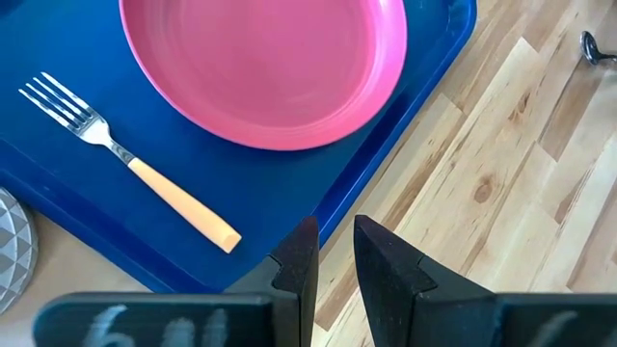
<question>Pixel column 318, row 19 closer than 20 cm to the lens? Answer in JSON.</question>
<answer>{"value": false}</answer>
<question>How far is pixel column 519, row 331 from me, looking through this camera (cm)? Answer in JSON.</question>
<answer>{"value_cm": 3.7}</answer>
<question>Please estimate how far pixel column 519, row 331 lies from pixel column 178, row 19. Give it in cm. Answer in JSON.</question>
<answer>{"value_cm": 31.2}</answer>
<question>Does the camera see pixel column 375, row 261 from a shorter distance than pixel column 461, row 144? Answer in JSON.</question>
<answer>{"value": true}</answer>
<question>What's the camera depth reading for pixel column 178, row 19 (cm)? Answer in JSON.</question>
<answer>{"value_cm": 26.9}</answer>
